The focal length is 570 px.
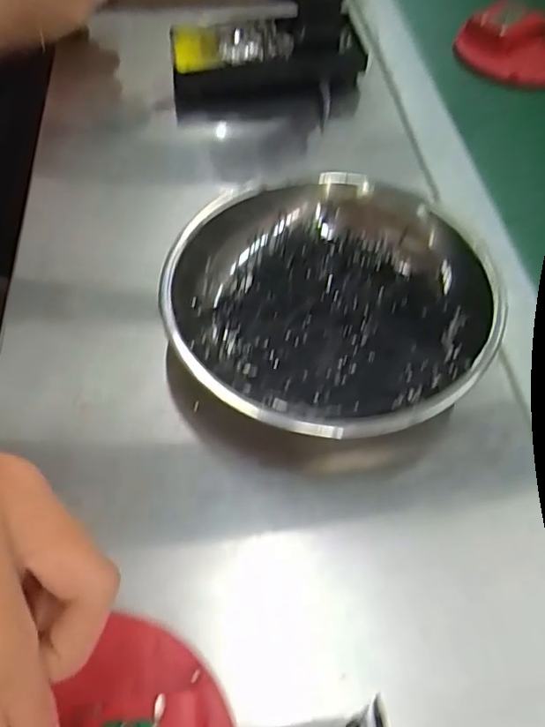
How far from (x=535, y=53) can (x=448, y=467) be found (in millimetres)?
956

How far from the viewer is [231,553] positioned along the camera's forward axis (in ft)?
4.547

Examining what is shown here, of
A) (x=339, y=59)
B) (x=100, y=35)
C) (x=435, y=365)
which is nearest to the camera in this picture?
(x=435, y=365)

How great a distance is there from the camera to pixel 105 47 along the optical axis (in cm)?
55.4

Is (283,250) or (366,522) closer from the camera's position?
(283,250)

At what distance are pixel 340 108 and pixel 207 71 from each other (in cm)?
12.3

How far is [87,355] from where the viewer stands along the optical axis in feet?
3.403

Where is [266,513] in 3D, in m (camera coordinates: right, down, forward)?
(-0.014, 0.371, 1.403)

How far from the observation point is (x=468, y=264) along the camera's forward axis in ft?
1.137

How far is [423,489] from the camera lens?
4.308 ft

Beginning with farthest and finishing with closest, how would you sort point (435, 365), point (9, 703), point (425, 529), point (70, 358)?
point (425, 529) > point (70, 358) > point (435, 365) > point (9, 703)

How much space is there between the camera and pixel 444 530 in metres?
1.267

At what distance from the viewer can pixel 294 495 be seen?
1417 millimetres

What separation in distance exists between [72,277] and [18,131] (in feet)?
0.819

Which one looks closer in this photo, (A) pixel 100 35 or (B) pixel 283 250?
(B) pixel 283 250

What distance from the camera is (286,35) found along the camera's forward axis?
501mm

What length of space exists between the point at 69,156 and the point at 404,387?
1.734 ft

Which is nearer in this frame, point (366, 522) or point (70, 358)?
point (70, 358)

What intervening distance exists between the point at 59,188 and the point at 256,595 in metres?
1.019

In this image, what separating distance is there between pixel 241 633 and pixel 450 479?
0.597 metres

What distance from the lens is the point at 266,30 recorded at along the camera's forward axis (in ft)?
1.641

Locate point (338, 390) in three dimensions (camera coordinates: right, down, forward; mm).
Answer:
(37, 15, 324)

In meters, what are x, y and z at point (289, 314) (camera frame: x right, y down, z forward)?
(0.010, -0.030, 0.346)
